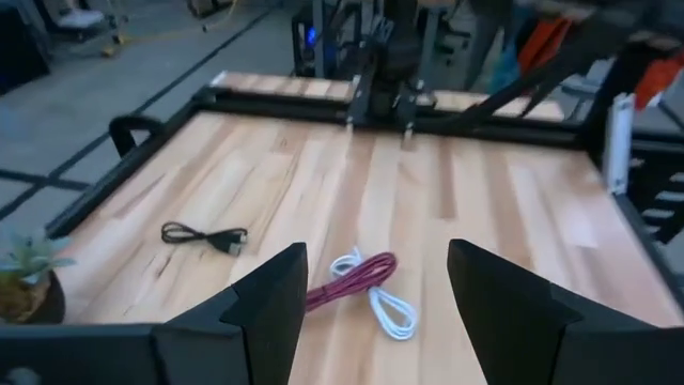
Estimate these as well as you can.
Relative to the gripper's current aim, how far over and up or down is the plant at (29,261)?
Left 0.285 meters and down 0.100 meters
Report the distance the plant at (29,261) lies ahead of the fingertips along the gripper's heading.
Approximately 0.162 meters
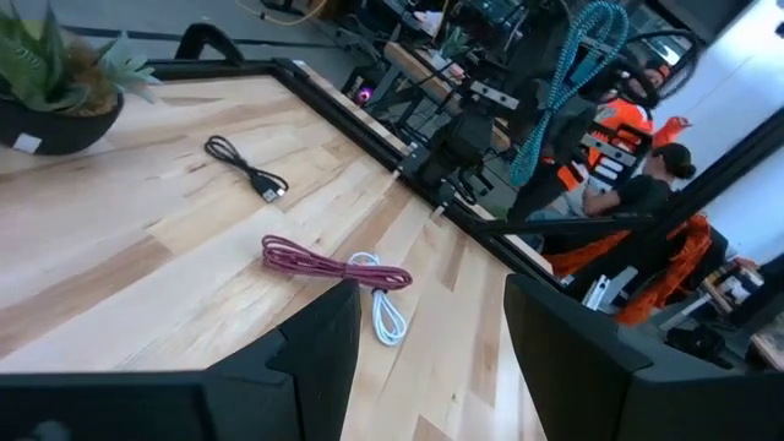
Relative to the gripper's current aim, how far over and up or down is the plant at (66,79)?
Left 0.258 meters and up 0.057 meters
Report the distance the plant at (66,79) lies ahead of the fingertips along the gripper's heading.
Approximately 0.216 meters
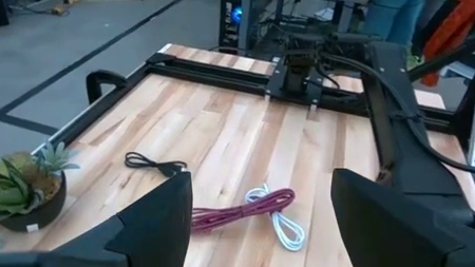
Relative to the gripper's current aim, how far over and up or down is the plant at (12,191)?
Left 0.274 meters and down 0.158 meters
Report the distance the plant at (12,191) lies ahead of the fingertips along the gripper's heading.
Approximately 0.258 meters
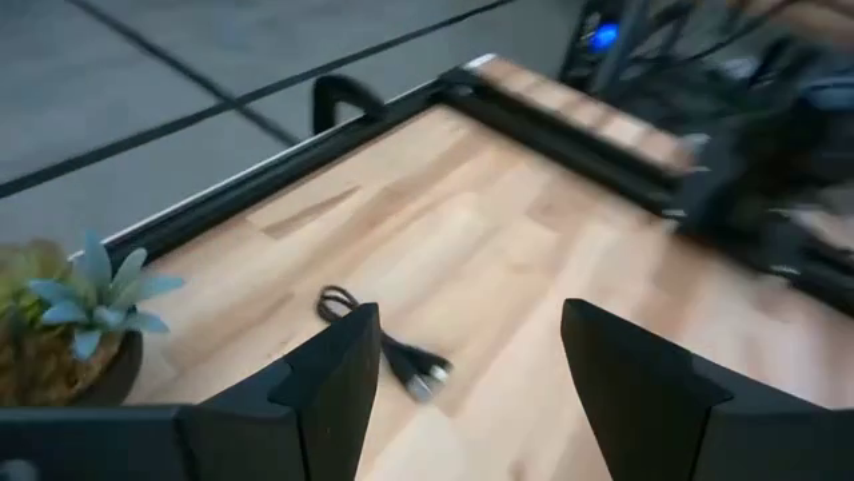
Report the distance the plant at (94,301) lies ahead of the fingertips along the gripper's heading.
Approximately 0.083 meters
